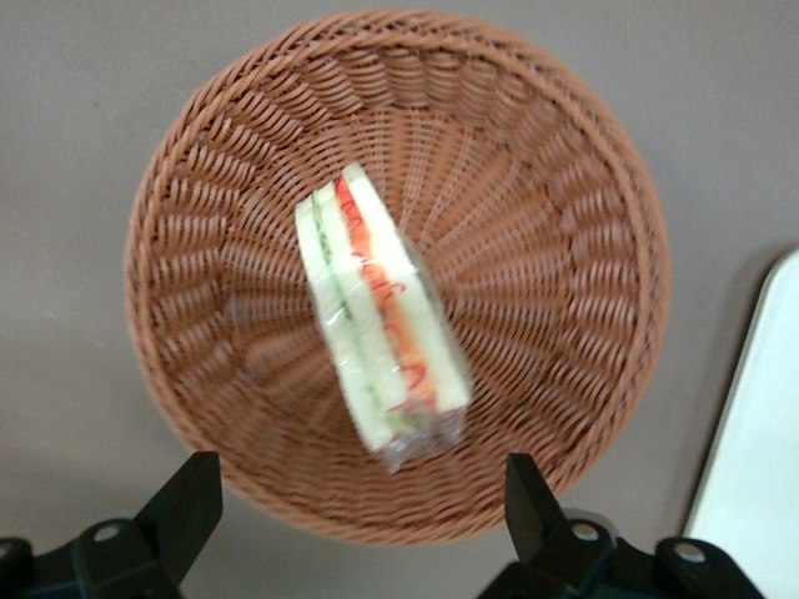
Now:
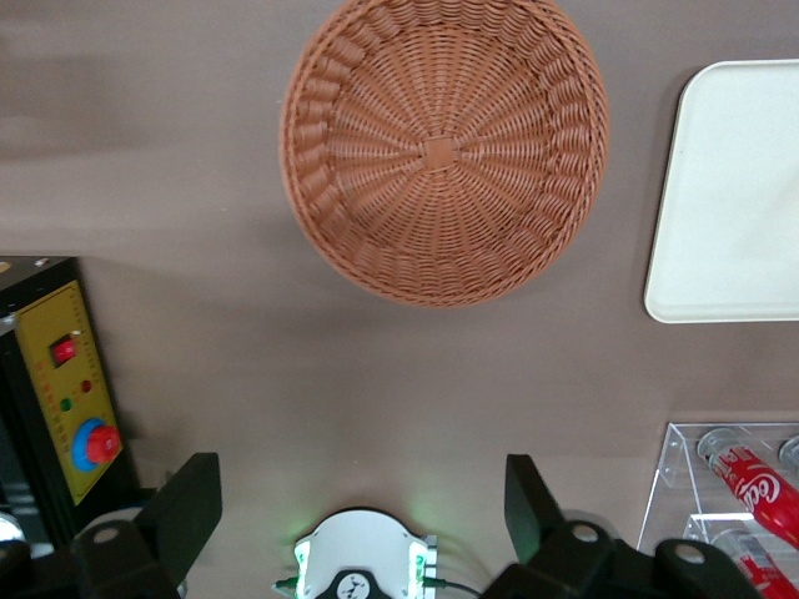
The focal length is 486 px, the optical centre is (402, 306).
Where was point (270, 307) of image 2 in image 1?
[95, 476]
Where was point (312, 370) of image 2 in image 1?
hidden
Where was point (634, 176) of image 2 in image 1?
[683, 379]
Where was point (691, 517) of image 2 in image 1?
out of view
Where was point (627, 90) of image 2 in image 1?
[686, 255]
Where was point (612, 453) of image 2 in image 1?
out of view
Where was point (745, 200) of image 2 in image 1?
out of view
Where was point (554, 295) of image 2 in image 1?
hidden
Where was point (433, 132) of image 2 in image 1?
hidden
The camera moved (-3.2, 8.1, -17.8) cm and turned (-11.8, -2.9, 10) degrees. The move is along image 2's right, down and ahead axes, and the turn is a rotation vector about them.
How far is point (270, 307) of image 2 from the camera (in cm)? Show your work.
Match in image 1: (95, 476)
Lens distortion: small
With the camera's turn undone = (95, 476) rotated by (11.8, 2.9, -10) degrees = (167, 411)
Shift in y = 411 - 307 = 104 px
Pixels from centre = 411 - 306 = 105 px
Depth = (focal length * move down - pixels from centre * move ahead) / shift = (486 * 8.1 - 105 * (-17.8)) / 104 = (3936.6 - (-1869)) / 104 = 5805.6 / 104 = 55.8 cm
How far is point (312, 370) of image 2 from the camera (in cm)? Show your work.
Match in image 1: hidden, so can't triangulate
Depth by eye: about 58.5 cm
